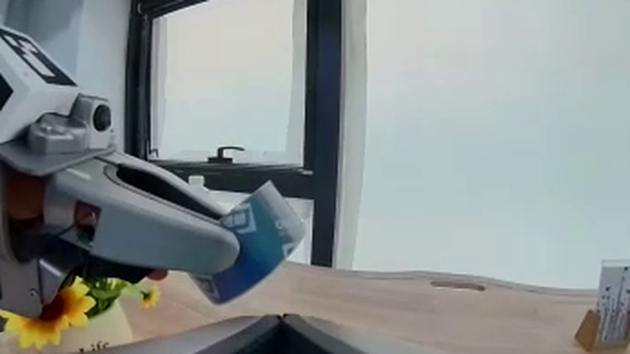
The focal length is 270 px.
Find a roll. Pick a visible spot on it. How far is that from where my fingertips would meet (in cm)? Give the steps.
Where the fingertips would meet: at (265, 309), depth ~ 10.7 cm
Roll: at (262, 235), depth ~ 15.3 cm
Ahead = object depth - fingertip depth = 15.3 - 10.7 = 4.6 cm
Right of the fingertips ~ -0.4 cm
Down from the fingertips ~ -2.2 cm
Total distance = sqrt(ahead**2 + right**2 + down**2) = sqrt(4.6**2 + (-0.4)**2 + (-2.2)**2) = 5.1 cm
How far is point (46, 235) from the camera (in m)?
0.120
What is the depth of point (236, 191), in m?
1.019
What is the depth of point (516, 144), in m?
0.715
